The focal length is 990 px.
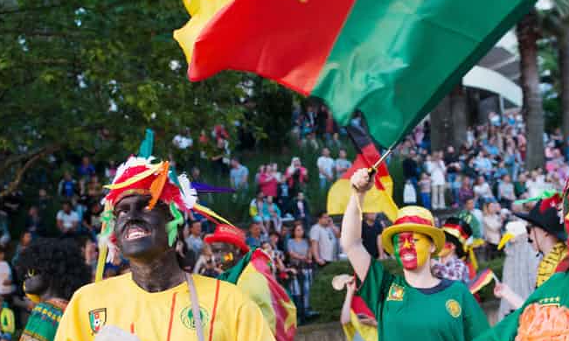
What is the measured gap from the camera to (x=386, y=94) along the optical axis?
14.7 feet

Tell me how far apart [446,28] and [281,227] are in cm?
1330

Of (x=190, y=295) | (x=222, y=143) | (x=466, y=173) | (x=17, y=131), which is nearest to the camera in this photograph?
(x=190, y=295)

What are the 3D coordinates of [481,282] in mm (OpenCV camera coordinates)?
(1457, 832, 7247)

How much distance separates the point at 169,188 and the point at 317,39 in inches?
51.2

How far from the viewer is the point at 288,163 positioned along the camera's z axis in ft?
75.9

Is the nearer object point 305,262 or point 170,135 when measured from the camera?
point 170,135

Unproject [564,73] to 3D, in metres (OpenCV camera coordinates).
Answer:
(9.99, -3.50, 35.01)

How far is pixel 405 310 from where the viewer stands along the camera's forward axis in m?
5.34

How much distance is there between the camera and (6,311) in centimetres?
731

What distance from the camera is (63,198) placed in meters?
17.2

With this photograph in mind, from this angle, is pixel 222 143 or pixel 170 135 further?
pixel 222 143

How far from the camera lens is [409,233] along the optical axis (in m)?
5.72

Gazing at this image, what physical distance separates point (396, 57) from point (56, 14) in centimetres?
929

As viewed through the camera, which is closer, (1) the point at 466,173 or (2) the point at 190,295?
(2) the point at 190,295

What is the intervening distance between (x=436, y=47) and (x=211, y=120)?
8187mm

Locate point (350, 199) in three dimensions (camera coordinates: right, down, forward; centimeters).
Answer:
(32, 14, 487)

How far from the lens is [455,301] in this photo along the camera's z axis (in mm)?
5400

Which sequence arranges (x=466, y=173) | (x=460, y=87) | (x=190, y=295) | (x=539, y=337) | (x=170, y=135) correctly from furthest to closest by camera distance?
(x=460, y=87), (x=466, y=173), (x=170, y=135), (x=190, y=295), (x=539, y=337)

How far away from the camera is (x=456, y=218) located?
29.8 feet

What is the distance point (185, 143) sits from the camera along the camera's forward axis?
14.0 meters

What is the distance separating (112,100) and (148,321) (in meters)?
9.36

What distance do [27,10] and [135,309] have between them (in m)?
9.57
